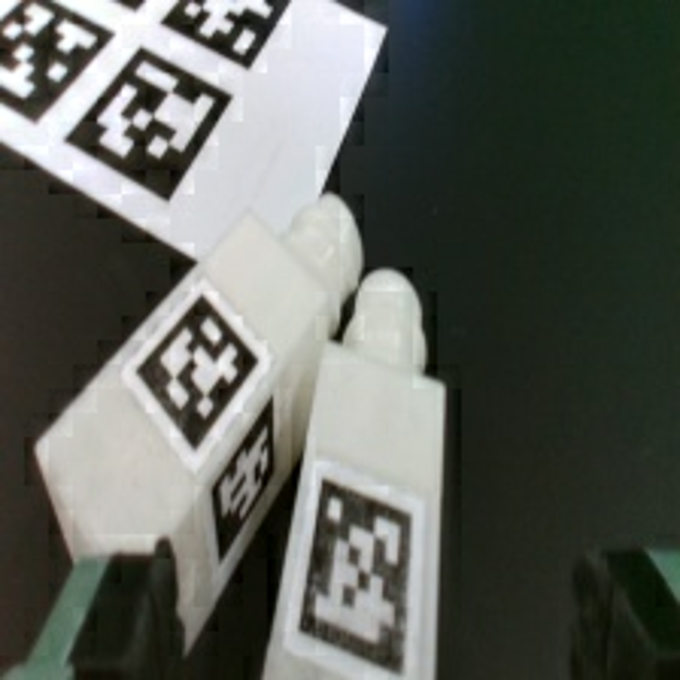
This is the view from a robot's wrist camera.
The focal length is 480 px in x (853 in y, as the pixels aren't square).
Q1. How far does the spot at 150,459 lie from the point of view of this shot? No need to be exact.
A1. Approx. 4 in.

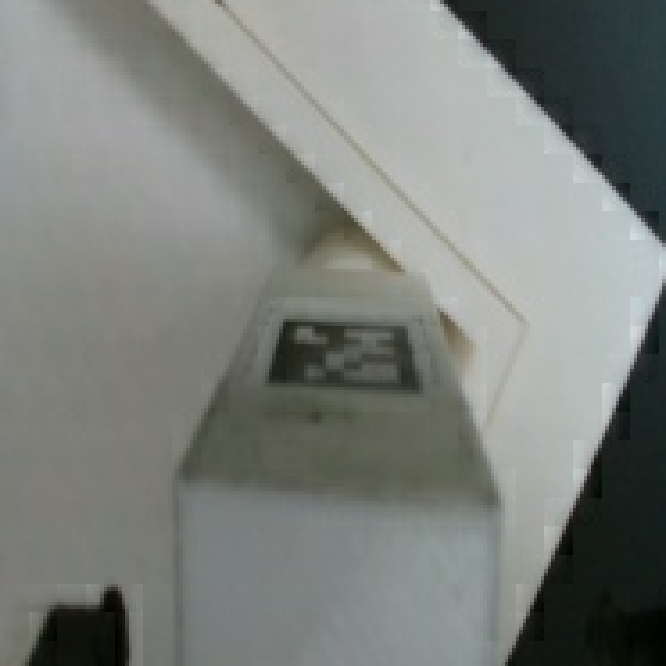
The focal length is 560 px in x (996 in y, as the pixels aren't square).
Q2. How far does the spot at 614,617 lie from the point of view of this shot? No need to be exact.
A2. Approx. 3 in.

